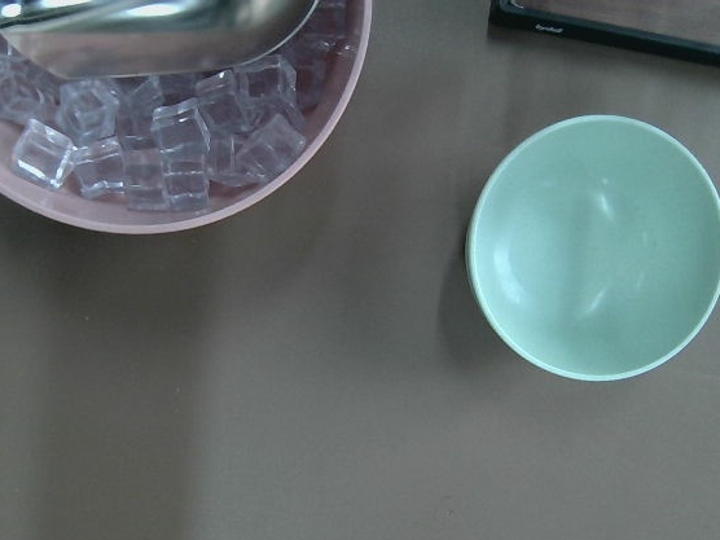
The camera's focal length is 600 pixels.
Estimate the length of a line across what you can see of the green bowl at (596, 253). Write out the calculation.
Physical size ≈ 13.5 cm
Opposite edges: (540, 366), (658, 129)
Apparent size = √((658 - 540)² + (366 - 129)²) = 265 px
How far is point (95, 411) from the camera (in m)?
0.349
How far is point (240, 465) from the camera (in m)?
0.355
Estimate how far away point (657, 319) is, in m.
0.328
